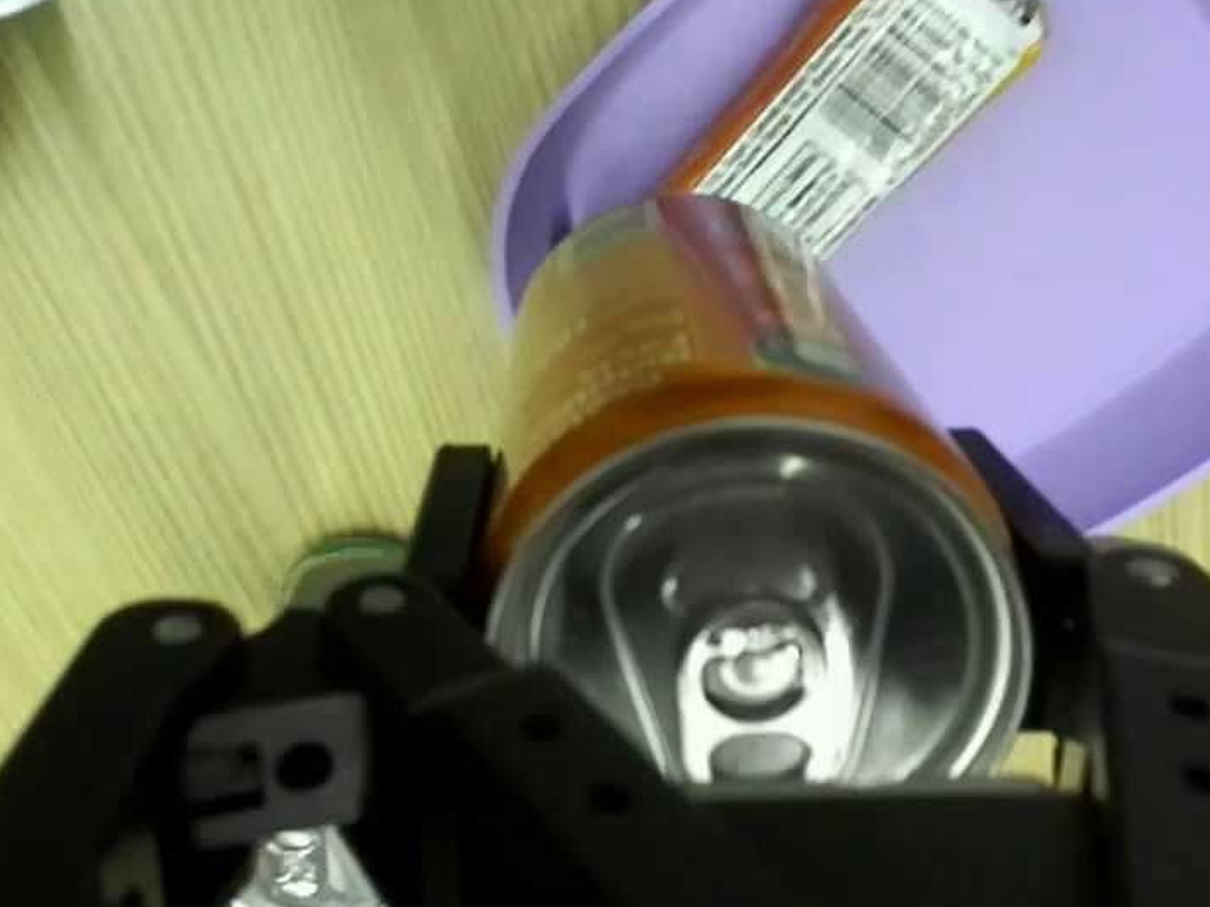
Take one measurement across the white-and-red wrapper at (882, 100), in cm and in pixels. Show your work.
Real size ≈ 4.1 cm
Opposite edges: (796, 28), (938, 147)
Size in the image = sqrt((938 - 796)^2 + (147 - 28)^2) = 185 px
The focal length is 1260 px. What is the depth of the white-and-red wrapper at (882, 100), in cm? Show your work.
Depth = focal length * real size / size in the image = 1260 * 4.1 / 185 = 27.9 cm
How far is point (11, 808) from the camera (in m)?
0.091
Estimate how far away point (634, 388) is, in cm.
13.7
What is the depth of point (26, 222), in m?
0.344
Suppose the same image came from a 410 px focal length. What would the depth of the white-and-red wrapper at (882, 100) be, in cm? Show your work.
Depth = focal length * real size / size in the image = 410 * 4.1 / 185 = 9.1 cm
